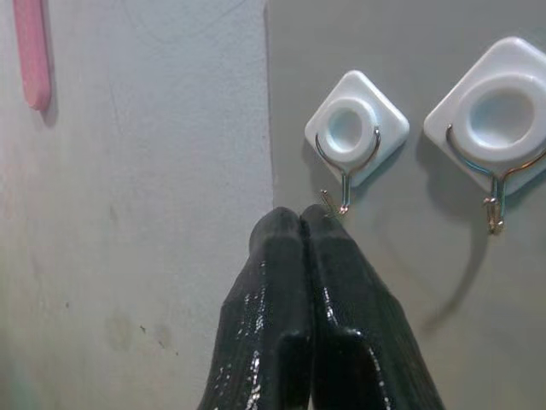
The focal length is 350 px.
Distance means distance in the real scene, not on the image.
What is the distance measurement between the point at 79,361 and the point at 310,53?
20.85 inches

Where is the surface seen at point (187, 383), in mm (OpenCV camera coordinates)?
(-72, 151, 288)

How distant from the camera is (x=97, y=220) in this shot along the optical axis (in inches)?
15.10

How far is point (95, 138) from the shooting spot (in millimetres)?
361

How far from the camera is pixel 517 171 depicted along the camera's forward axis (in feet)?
0.374

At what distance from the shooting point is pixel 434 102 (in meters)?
0.130

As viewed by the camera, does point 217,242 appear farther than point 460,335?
Yes

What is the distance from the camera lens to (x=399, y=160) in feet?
0.468

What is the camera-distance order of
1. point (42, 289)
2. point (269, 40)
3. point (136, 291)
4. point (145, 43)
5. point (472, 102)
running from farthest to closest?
1. point (42, 289)
2. point (136, 291)
3. point (145, 43)
4. point (269, 40)
5. point (472, 102)

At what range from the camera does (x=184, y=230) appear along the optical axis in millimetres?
263

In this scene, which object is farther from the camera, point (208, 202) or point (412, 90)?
point (208, 202)

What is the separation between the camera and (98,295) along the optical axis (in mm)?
406

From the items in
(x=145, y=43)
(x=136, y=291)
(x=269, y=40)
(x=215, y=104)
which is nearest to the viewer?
(x=269, y=40)

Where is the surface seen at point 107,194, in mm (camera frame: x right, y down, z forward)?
(-173, -9, 358)

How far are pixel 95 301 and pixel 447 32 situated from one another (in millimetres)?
441

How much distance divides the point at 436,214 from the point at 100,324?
1.365 feet

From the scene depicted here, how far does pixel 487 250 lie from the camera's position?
0.123 meters

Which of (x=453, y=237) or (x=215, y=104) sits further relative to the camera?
(x=215, y=104)

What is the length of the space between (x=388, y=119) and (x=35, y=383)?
35.61 inches

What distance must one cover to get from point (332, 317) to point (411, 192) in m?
0.095

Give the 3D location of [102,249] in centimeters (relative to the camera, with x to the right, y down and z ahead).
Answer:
(-19.0, 5.2, 38.2)

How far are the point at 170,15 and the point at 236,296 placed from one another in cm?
24.0

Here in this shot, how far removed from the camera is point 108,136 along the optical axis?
0.338 m
